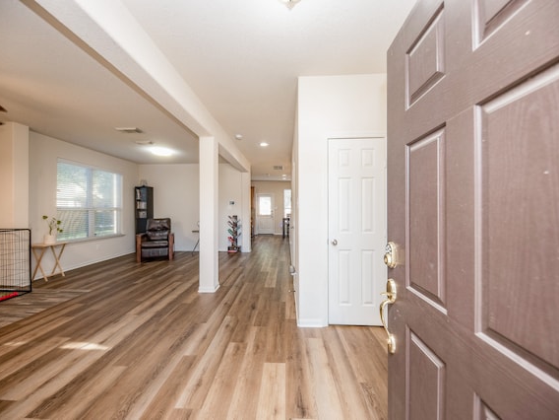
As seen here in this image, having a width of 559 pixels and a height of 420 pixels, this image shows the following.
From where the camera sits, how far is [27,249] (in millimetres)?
3846

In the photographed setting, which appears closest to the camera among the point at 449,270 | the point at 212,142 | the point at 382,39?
the point at 449,270

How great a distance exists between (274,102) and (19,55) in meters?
2.49

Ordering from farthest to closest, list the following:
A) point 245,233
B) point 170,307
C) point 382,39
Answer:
point 245,233 → point 170,307 → point 382,39

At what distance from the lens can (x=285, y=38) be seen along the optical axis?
1.98 metres

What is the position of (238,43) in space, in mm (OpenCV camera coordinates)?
(-348, -1408, 2026)

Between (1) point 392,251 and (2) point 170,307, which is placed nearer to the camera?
(1) point 392,251

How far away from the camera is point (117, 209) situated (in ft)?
20.6

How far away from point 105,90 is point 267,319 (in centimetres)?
320

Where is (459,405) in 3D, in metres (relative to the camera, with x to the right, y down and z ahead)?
(0.43, 0.47, 0.58)

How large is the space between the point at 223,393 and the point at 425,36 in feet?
6.96

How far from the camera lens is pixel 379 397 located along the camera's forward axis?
5.13 ft

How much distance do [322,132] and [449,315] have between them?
7.29 feet

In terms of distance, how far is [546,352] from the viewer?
0.39 meters

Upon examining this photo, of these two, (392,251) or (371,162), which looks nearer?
(392,251)

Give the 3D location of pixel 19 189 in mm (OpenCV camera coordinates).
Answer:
(-4126, -321, 3751)

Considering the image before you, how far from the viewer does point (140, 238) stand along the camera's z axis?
5752 mm

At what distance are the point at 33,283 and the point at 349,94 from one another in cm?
572

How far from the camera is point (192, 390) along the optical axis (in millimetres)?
1619

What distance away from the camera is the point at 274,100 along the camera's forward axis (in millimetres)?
3112

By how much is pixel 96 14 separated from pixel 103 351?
2.52 m

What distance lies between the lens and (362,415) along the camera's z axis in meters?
1.45

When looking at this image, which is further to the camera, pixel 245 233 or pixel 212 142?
pixel 245 233
